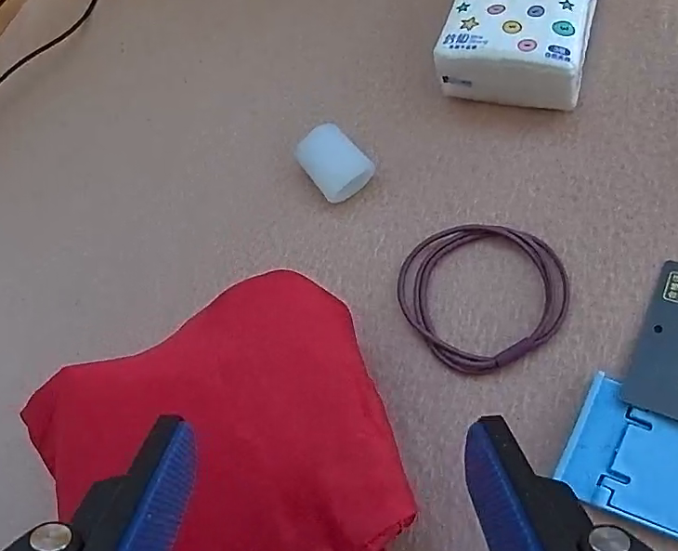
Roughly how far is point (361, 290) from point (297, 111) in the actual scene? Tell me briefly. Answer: The 3D distance between point (361, 290) and point (297, 111) comes to 0.096 m.
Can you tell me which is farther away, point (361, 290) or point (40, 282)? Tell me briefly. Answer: Between point (40, 282) and point (361, 290), the one that lies farther from the camera is point (40, 282).
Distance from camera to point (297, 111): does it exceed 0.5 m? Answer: nope
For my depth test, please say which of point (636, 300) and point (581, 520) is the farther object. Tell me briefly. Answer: Checking point (636, 300) against point (581, 520), the farther from the camera turns out to be point (636, 300).
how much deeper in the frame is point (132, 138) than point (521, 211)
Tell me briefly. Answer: The difference in camera distance, point (132, 138) minus point (521, 211), is 0.100 m.
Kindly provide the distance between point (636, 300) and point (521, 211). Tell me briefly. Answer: A straight line from point (636, 300) to point (521, 211) would be 0.051 m long.
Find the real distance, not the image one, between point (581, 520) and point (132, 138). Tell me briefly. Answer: The Euclidean distance from point (581, 520) to point (132, 138) measures 0.283 m.
